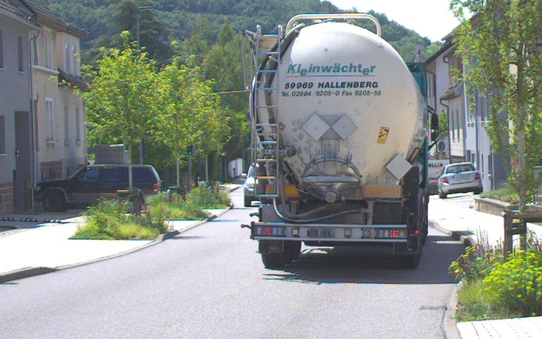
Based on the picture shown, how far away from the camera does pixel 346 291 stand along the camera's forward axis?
23.4 meters

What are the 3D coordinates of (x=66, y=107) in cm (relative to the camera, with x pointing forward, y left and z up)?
(7138, 814, 245)

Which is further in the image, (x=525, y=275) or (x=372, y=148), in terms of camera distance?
(x=372, y=148)

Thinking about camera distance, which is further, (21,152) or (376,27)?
(21,152)

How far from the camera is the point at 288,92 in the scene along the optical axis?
25920 millimetres

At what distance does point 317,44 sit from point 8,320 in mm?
8190

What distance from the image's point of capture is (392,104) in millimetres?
25694

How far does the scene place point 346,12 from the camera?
26315mm

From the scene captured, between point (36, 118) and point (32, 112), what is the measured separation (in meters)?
0.26

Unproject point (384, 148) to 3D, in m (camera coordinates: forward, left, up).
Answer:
(25.87, -1.66, 0.30)

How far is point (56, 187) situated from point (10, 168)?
784cm

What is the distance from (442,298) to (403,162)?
14.8ft

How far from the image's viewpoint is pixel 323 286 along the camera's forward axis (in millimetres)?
24317

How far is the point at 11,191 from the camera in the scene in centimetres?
5829

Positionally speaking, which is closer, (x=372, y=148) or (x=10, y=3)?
(x=372, y=148)

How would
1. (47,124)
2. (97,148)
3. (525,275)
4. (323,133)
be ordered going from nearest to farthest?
(525,275) < (323,133) < (47,124) < (97,148)

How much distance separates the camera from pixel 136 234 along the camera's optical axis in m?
39.4

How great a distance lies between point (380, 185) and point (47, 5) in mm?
41734

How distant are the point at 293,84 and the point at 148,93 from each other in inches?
682

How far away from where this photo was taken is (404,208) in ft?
84.6

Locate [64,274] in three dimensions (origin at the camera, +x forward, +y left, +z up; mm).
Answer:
(27705, 3203, -1614)

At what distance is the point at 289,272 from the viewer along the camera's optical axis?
88.9 feet

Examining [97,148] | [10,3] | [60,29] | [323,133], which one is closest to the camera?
[323,133]
